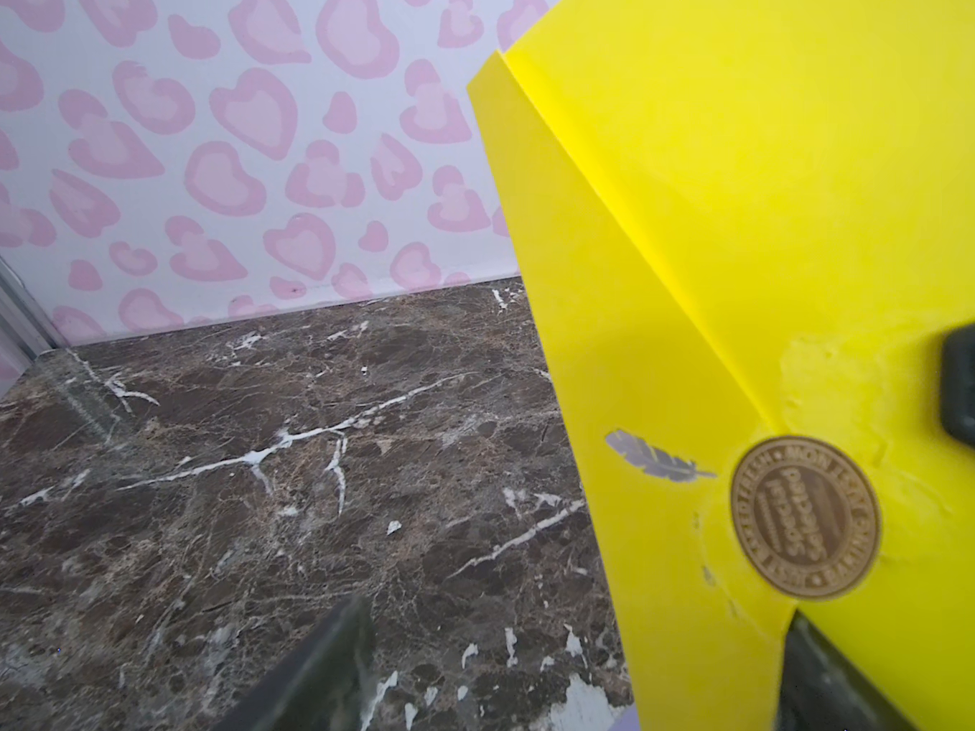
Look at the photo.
Q1. Would pulling the round bronze seal to the right bring it closer to the centre of the photo?
A1. no

Q2. A hand reaching in from which edge of the photo is more likely to knock the round bronze seal, right or left?
A2. right

